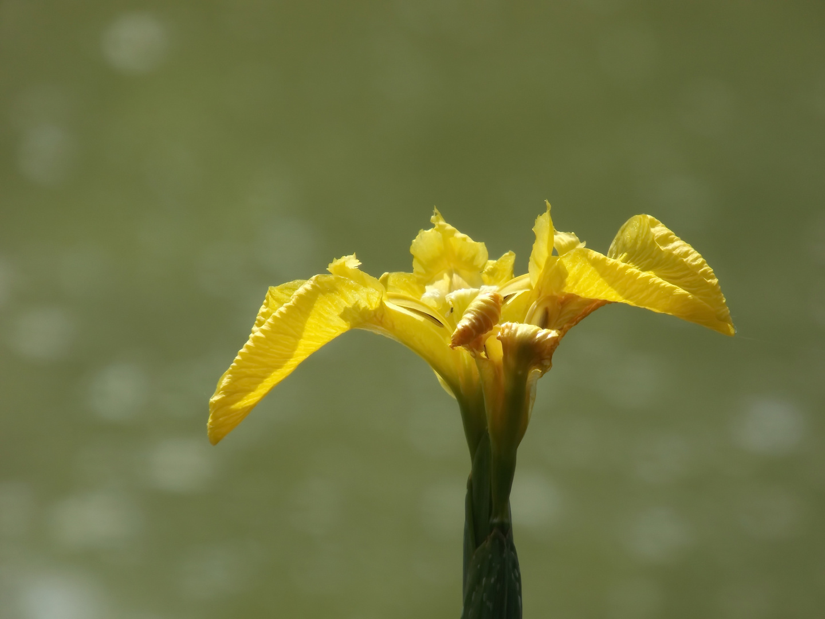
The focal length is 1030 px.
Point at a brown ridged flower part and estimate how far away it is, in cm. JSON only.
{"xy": [529, 343], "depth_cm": 16.9}
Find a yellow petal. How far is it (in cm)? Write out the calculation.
Location: (633, 287)
Opposite edges: (558, 261), (732, 326)
Size in the image = sqrt((732 - 558)^2 + (326 - 261)^2) = 186 px
True size: about 3.1 cm
Distance from the camera = focal length * true size / size in the image = 1030 * 3.1 / 186 = 17.2 cm
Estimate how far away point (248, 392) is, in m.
0.176
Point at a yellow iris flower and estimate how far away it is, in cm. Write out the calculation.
Location: (472, 318)
Opposite edges: (220, 380), (715, 277)
Size in the image = sqrt((715 - 220)^2 + (380 - 277)^2) = 506 px
True size: about 8.8 cm
Distance from the camera = focal length * true size / size in the image = 1030 * 8.8 / 506 = 17.9 cm
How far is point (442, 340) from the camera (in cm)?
18.6
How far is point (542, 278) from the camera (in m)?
0.177
